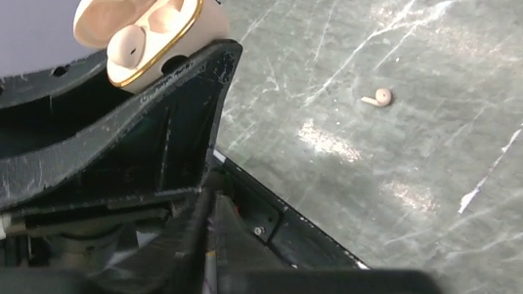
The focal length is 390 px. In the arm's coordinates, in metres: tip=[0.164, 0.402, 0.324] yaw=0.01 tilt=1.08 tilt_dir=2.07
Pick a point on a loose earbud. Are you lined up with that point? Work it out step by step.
Loose earbud: pixel (378, 98)
Going straight down, the gripper lands at: (426, 177)
Offset right in the picture ≈ -0.040 m
Offset up in the picture ≈ 0.080 m
Picture right, in the arm's axes = (cos(yaw), sin(yaw)) = (cos(0.01), sin(0.01)) = (1.000, 0.010)
Picture up, in the arm's axes = (-sin(yaw), cos(yaw)) = (-0.010, 1.000)
Move = offset right * picture right + offset up * picture up = -0.040 * (1.000, 0.010) + 0.080 * (-0.010, 1.000) = (-0.041, 0.080) m
New position = tip + move = (0.164, 0.402) + (-0.041, 0.080) = (0.123, 0.482) m
Distance to move = sqrt((-0.041)^2 + 0.080^2) = 0.090 m
Lined up (within 0.02 m)? 0.090 >= 0.02, so no
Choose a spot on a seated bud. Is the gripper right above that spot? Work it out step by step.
Seated bud: pixel (131, 45)
Going straight down, the gripper lands at: (426, 177)
Offset right in the picture ≈ -0.026 m
Offset up in the picture ≈ 0.062 m
Picture right, in the arm's axes = (cos(yaw), sin(yaw)) = (cos(0.01), sin(0.01)) = (1.000, 0.010)
Picture up, in the arm's axes = (-sin(yaw), cos(yaw)) = (-0.010, 1.000)
Move = offset right * picture right + offset up * picture up = -0.026 * (1.000, 0.010) + 0.062 * (-0.010, 1.000) = (-0.027, 0.062) m
New position = tip + move = (0.164, 0.402) + (-0.027, 0.062) = (0.137, 0.464) m
Distance to move = sqrt((-0.027)^2 + 0.062^2) = 0.068 m
Lined up (within 0.02 m)? 0.068 >= 0.02, so no
